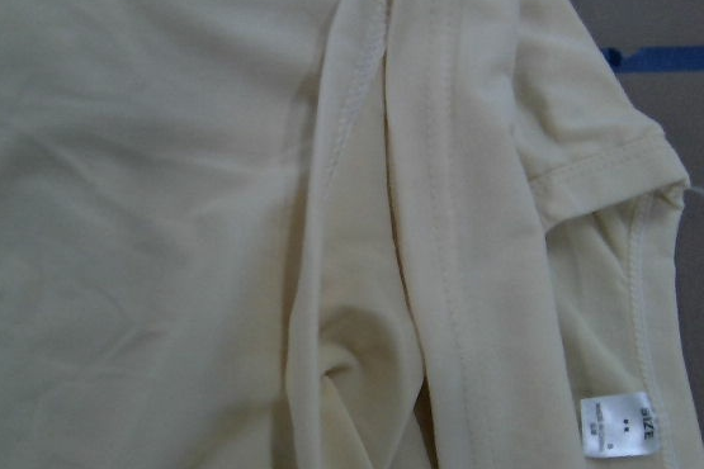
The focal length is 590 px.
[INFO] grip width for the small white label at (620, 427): 2.5cm
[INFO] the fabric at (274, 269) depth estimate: 19.2cm
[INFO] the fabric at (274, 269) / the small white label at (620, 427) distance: 12.4cm
